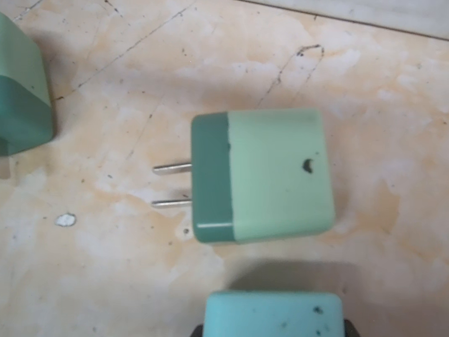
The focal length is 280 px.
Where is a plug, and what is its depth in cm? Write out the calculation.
Pixel: (263, 194)
Endpoints: (232, 111), (246, 241)
Apparent size = √((246 − 232)² + (241 − 111)²) = 131 px
Real size ≈ 4.0 cm
Depth = focal length × real size ÷ apparent size = 280 × 4.0 ÷ 131 = 8.5 cm
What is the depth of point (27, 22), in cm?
13.7
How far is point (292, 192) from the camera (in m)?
0.087
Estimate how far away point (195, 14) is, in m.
0.136
